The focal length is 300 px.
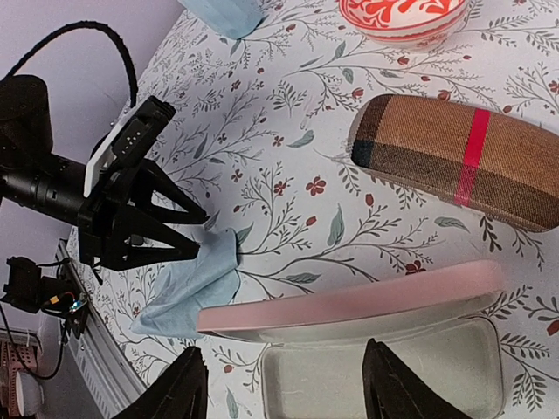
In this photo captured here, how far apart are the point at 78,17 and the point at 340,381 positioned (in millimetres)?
829

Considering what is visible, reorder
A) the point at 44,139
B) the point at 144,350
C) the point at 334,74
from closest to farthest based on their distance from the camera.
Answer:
the point at 44,139
the point at 334,74
the point at 144,350

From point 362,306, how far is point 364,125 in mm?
127

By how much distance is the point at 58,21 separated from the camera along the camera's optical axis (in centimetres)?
45.6

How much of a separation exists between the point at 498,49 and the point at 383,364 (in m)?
0.257

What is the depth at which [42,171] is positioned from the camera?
199 millimetres

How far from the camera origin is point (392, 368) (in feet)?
0.238

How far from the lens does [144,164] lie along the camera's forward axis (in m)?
0.253

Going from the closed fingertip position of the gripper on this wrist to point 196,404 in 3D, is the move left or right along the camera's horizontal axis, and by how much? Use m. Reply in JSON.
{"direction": "left", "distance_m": 0.029}

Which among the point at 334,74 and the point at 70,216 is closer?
the point at 70,216

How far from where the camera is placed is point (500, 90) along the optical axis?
0.173m

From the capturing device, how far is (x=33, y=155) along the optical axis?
0.177 m

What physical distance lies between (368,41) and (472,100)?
4.97 inches

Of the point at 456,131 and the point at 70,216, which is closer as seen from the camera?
the point at 456,131

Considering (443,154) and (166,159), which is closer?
(443,154)

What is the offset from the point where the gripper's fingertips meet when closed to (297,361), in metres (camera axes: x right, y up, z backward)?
(0.011, -0.062, -0.107)

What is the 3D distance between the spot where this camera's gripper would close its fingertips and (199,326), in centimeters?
7.8

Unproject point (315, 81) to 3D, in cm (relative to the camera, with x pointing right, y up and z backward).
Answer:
(3.5, 12.6, -27.9)

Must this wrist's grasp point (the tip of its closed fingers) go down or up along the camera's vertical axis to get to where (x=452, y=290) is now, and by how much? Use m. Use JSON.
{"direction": "up", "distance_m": 0.022}

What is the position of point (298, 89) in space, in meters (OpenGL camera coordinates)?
(0.018, 0.121, -0.289)

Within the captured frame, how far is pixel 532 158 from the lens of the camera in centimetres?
12.1

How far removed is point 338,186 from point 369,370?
16.0cm

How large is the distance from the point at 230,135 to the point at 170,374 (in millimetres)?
285

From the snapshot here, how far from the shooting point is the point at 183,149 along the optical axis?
1.223ft

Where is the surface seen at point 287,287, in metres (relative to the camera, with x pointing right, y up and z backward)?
(0.005, -0.062, -0.227)

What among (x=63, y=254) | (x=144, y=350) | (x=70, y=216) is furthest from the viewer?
(x=63, y=254)

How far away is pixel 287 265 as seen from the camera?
0.764 feet
